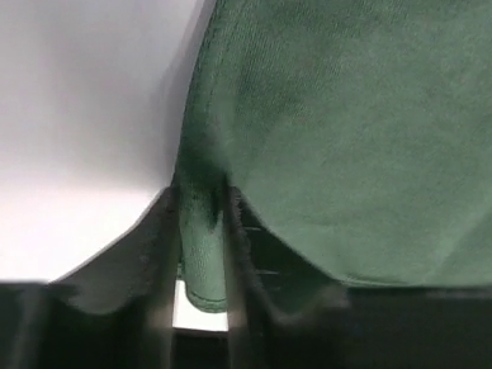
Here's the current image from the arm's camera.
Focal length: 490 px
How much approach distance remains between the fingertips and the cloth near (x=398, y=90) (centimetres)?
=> About 1.2cm.
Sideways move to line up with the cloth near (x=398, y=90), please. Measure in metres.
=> Something like 0.055m right.
